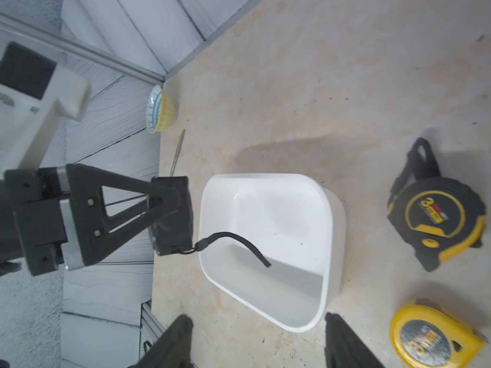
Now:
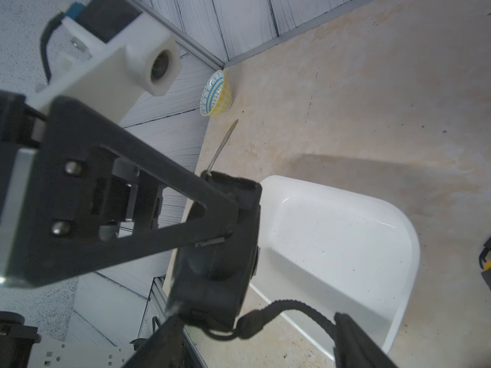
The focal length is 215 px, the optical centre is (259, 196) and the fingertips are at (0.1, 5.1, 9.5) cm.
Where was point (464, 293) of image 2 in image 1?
[384, 237]
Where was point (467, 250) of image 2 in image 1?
[380, 199]
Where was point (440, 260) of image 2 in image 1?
[363, 215]
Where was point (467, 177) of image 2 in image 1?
[370, 135]
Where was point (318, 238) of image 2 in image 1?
[269, 223]
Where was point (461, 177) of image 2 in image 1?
[365, 136]
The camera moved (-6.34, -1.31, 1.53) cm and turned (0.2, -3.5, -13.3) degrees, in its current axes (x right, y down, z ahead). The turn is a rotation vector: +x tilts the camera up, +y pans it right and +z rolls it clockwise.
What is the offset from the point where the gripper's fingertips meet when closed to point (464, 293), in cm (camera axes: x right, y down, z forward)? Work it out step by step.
Match in image 1: (384, 237)
Lens distortion: small
With the camera's turn undone = (384, 237) rotated by (-0.2, 3.5, 13.3) degrees = (389, 270)
Parallax in x = 389 - 464 = -75 px
Pixels from centre = 389 - 259 = 130 px
Depth = (focal length * move right - pixels from centre * move ahead) / parallax = (215 * (-6.34) - 130 * 1.53) / (-75) = (-1363.1 - 198.9) / (-75) = -1562 / (-75) = 20.8 cm
Right of the camera ~ 19.9 cm
Down from the camera ~ 8.7 cm
From the fingertips = (right, down, depth) - fingertips = (19.9, 8.7, 20.8) - (0.1, 5.1, 9.5) = (19.8, 3.6, 11.3) cm
Would closing now pinch that exact spot? no
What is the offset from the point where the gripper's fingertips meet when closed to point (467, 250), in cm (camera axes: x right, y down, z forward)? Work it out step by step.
Match in image 1: (380, 199)
Lens distortion: small
With the camera's turn undone = (380, 199) rotated by (-0.2, 3.5, 13.3) degrees = (394, 230)
Parallax in x = 394 - 467 = -73 px
Pixels from centre = 394 - 259 = 135 px
Depth = (focal length * move right - pixels from centre * move ahead) / parallax = (215 * (-6.34) - 135 * 1.53) / (-73) = (-1363.1 - 206.55) / (-73) = -1569.65 / (-73) = 21.5 cm
Right of the camera ~ 20.9 cm
Down from the camera ~ 5.0 cm
From the fingertips = (right, down, depth) - fingertips = (20.9, 5.0, 21.5) - (0.1, 5.1, 9.5) = (20.8, -0.1, 12.0) cm
Would closing now pinch that exact spot? no
